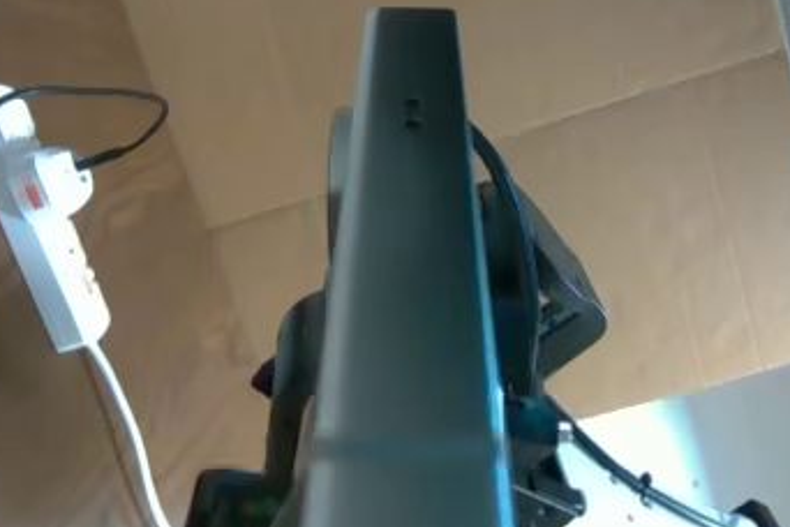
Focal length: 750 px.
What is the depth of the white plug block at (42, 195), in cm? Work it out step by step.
True size ≈ 18.7 cm
Edges: (2, 105), (103, 331)
Size in the image = √((103 − 2)² + (331 − 105)²) = 248 px
Distance from the camera = focal length × true size ÷ size in the image = 750 × 18.7 ÷ 248 = 56.6 cm
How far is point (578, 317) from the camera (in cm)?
27.3
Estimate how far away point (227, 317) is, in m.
0.982
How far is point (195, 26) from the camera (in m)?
0.940
